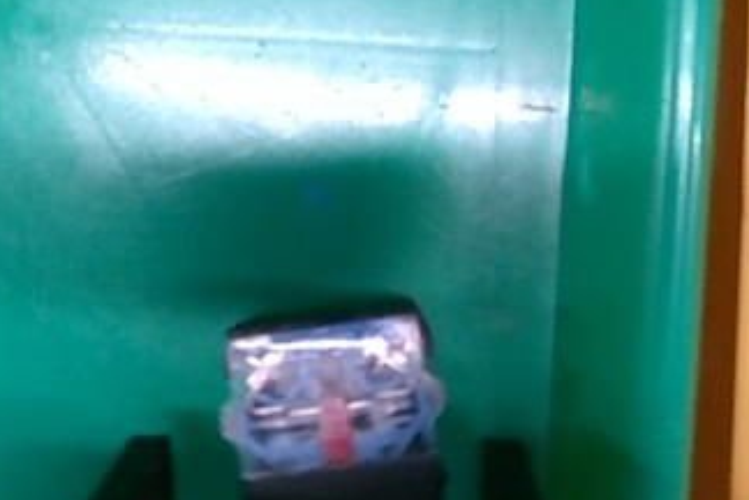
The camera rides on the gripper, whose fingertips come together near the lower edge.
left/right shift for the black-bodied button at <331, 422> (m): 0.001 right
